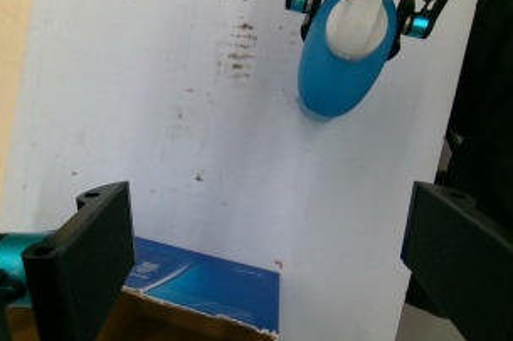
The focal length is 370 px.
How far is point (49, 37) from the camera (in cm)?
44.0
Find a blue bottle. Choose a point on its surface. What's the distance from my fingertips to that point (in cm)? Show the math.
Where the fingertips would meet: at (268, 218), depth: about 11.4 cm
Blue bottle: at (342, 62), depth: about 25.0 cm
Ahead = object depth - fingertip depth = 25.0 - 11.4 = 13.6 cm
Right of the fingertips: about 6.3 cm
Down from the fingertips: about -9.8 cm
Distance = sqrt(ahead^2 + right^2 + down^2) = sqrt(13.6^2 + 6.3^2 + (-9.8)^2) = 17.9 cm
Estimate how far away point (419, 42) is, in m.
0.395
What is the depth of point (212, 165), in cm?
42.7
